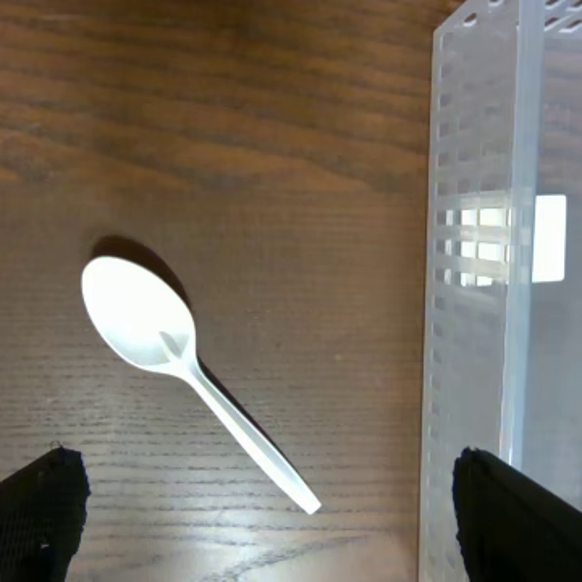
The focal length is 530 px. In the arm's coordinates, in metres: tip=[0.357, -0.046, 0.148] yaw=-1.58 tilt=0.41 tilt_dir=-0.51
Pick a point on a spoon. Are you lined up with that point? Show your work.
Spoon: pixel (139, 314)
Spot straight below the gripper: (195, 332)
Gap right in the picture ≈ -0.025 m
Gap up in the picture ≈ 0.009 m
Picture right, in the arm's axes = (cos(yaw), sin(yaw)) = (cos(-1.58), sin(-1.58)) = (-0.009, -1.000)
Picture up, in the arm's axes = (-sin(yaw), cos(yaw)) = (1.000, -0.009)
Move = gap right × picture right + gap up × picture up = -0.025 × (-0.009, -1.000) + 0.009 × (1.000, -0.009) = (0.009, 0.025) m
Goal = tip + move = (0.357, -0.046) + (0.009, 0.025) = (0.366, -0.021) m
Distance to move = √(0.009² + 0.025²) = 0.027 m
Lined up (within 0.02 m)? 0.027 ≥ 0.02, so no
